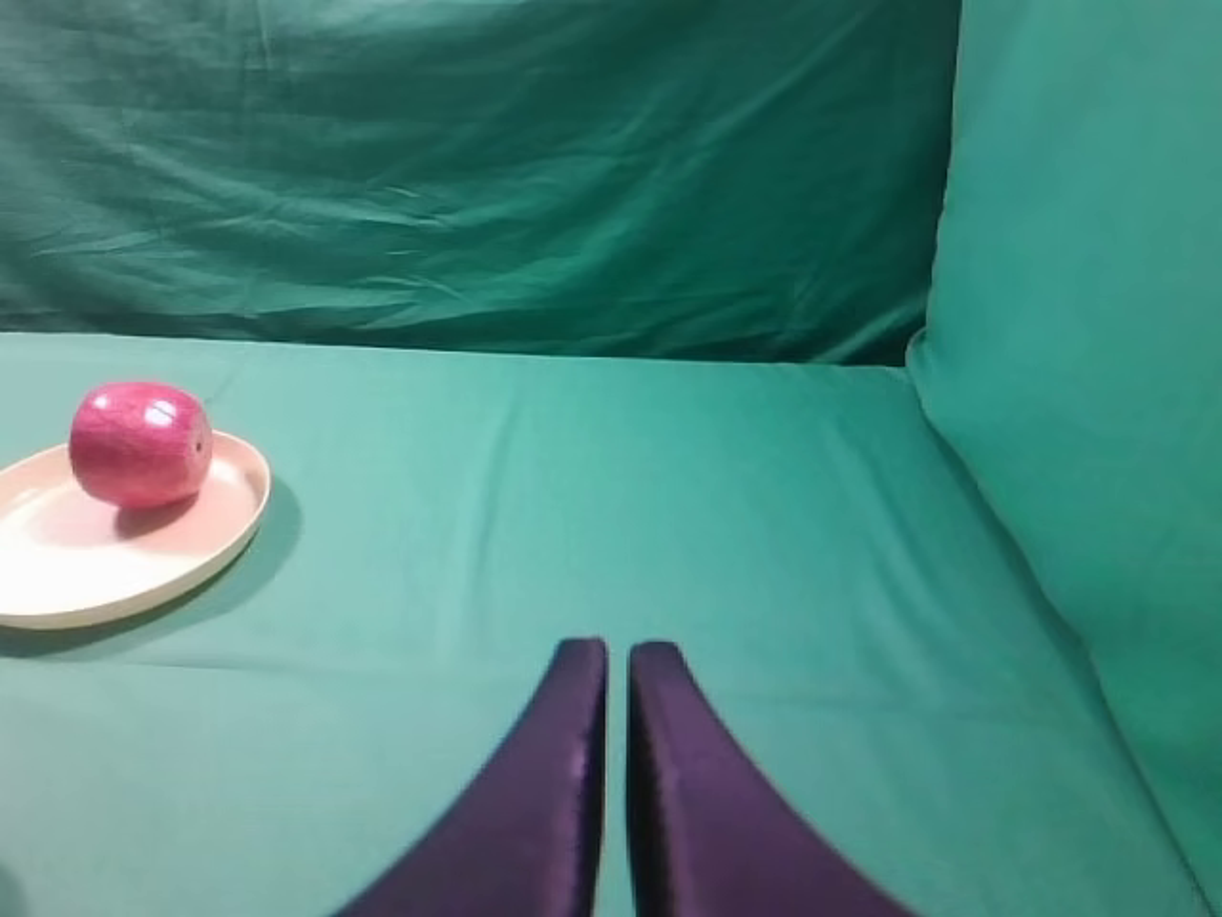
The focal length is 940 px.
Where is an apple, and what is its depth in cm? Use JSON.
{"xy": [142, 434], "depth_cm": 54.5}
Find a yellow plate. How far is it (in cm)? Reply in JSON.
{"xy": [83, 562], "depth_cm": 55.5}
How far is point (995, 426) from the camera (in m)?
0.57
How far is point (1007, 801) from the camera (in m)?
0.42
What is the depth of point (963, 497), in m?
0.61
